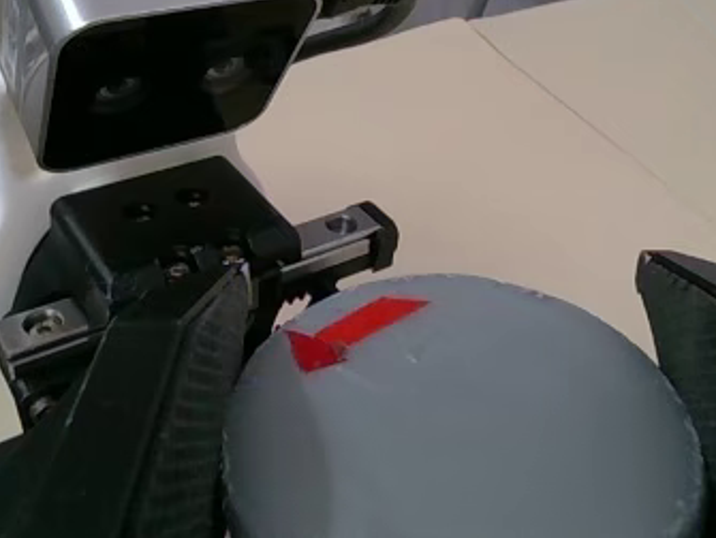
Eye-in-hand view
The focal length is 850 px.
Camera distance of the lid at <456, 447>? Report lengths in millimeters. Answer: About 80 mm
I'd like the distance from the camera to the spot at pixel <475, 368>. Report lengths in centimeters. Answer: About 8.7 cm
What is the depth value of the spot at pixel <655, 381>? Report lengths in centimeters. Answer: About 8.5 cm
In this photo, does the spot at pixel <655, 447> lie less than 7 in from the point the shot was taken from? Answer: Yes
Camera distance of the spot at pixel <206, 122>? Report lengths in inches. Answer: About 5.8 in
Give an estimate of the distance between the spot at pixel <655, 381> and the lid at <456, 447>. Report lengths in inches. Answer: About 0.9 in
